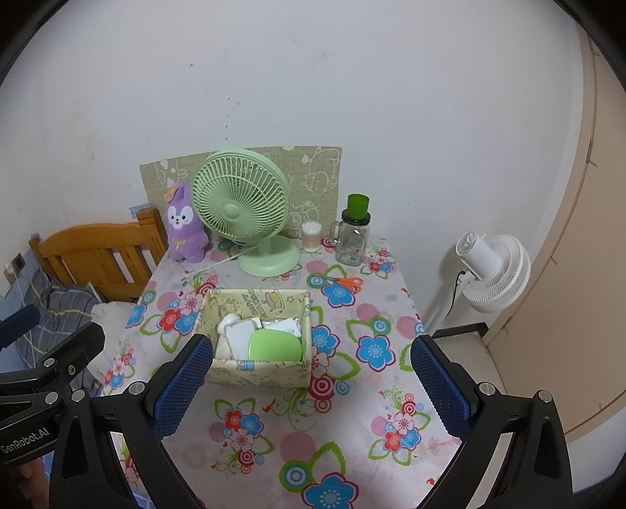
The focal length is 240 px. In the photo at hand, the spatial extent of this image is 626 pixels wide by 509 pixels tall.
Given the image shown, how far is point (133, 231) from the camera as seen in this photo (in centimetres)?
64.5

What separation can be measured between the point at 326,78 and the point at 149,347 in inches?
29.78

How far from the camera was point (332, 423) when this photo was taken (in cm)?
34.4

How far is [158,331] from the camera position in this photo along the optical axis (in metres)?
0.47

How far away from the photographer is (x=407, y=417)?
342 mm

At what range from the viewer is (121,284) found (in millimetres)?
811

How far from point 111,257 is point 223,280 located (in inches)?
23.30

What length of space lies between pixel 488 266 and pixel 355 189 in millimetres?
496

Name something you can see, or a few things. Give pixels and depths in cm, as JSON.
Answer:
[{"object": "green rounded case", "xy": [276, 345], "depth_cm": 39.2}, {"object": "pale yellow patterned box", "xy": [258, 374], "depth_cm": 34.5}]

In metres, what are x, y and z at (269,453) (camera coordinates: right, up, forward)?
(-0.068, -0.298, 0.300)

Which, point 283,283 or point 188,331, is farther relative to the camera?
point 283,283

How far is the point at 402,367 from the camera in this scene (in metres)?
0.42

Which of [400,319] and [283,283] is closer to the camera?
[400,319]

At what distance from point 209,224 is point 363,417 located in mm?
504

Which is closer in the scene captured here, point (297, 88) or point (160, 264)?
point (297, 88)

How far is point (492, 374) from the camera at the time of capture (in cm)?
105.0

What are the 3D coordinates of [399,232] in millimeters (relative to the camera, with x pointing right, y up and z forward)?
(295, 119, 767)

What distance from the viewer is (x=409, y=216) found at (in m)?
0.73
